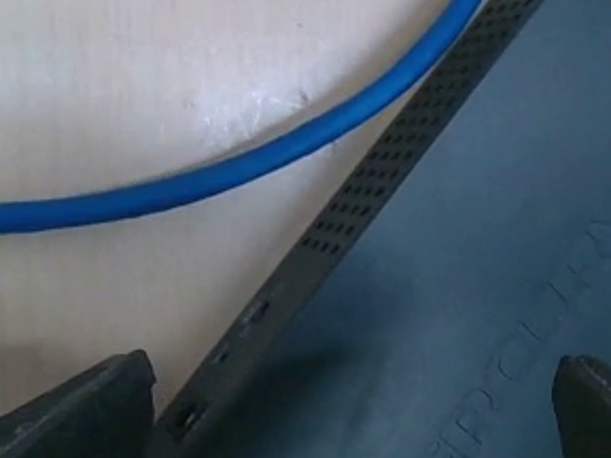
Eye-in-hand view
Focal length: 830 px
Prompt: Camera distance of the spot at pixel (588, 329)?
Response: roughly 18.6 cm

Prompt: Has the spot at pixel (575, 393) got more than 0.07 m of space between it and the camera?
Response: yep

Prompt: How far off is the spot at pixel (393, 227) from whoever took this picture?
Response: roughly 16.5 cm

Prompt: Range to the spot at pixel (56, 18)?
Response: roughly 16.4 cm

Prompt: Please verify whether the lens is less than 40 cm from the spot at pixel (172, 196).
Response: yep

